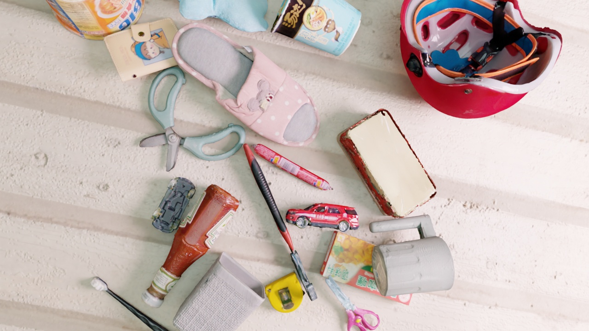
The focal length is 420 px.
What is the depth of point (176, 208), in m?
0.652
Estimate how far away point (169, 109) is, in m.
0.677
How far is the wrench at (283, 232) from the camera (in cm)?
68.2
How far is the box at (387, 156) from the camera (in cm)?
69.0
